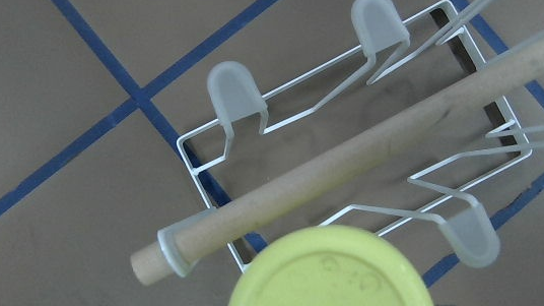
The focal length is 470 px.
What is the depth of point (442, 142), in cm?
35.2
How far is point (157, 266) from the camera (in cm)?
17.0
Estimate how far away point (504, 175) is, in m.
0.353
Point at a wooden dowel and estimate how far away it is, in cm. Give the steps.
Position in the image: (396, 144)
Opposite edges: (394, 116), (410, 145)
Span in the image = sqrt((410 - 394)^2 + (145 - 116)^2) = 33 px
True span: about 1.3 cm
Depth = focal length * true span / span in the image = 470 * 1.3 / 33 = 18.5 cm
